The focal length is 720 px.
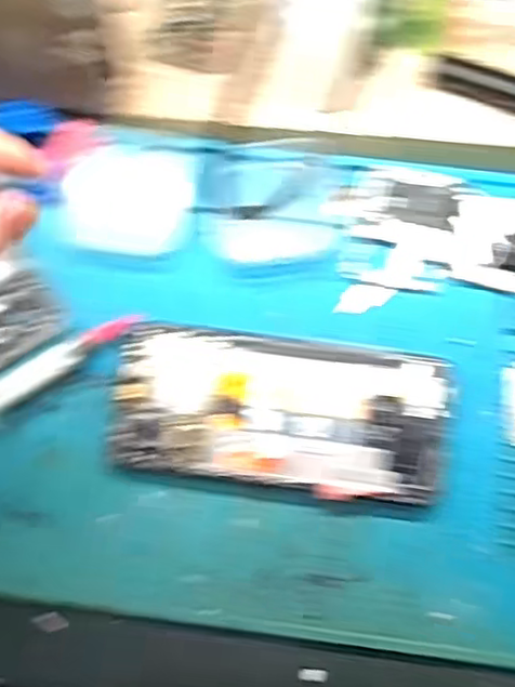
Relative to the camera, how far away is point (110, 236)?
0.372 m

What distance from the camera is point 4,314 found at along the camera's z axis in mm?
369

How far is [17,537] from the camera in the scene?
1.099ft

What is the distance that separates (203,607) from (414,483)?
113 mm

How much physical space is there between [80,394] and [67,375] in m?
0.011

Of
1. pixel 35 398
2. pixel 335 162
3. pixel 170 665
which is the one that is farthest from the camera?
pixel 335 162

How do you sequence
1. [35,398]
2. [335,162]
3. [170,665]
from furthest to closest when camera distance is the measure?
[335,162], [35,398], [170,665]

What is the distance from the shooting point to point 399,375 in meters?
0.348

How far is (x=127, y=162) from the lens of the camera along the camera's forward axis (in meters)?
0.388

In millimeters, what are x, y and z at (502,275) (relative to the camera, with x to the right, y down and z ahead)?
(123, -34, 362)

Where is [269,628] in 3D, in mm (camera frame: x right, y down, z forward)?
(6, 131, 319)

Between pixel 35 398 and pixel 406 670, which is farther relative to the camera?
pixel 35 398

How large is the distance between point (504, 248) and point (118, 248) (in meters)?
0.195

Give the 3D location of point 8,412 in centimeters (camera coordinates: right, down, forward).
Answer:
(-12.1, 3.4, 35.2)

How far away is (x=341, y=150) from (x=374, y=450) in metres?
0.167

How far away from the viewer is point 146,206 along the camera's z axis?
1.238 ft

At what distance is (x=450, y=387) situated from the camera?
1.127 ft

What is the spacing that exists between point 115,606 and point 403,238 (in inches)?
9.02

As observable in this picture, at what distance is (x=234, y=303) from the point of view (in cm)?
37.0

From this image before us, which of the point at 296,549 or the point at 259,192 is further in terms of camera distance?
the point at 259,192

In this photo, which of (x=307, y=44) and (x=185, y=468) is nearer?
(x=185, y=468)

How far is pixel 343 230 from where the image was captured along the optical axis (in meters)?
0.377

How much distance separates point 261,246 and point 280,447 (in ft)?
0.346
